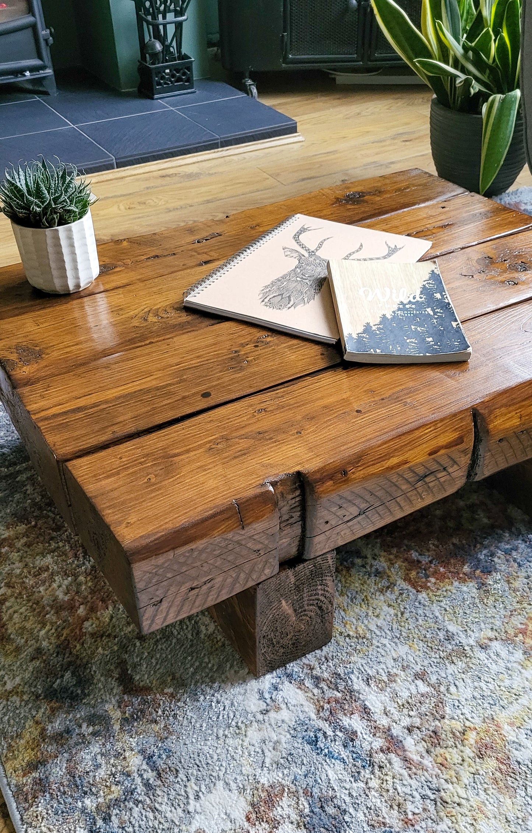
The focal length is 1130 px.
Give an estimate of the overall length of the spiral bound notebook seen at 295,274. [feet]
1.0 feet

How far is the dark grey plant pot seen at 468,148 to the spiral bound notebook seen at 295,274? [feet]
3.0 feet

How wide is the white ribbed ceramic plant pot seen at 59,255, so I know how far to open the claw? [feet]
0.3 feet

Would a 0.5 feet slot accommodate the dark grey plant pot seen at 468,148 widthwise? (yes/no)
no

Please tell me the depth of the spiral bound notebook seen at 295,274 as seen from the camera. [feet]
4.5 feet

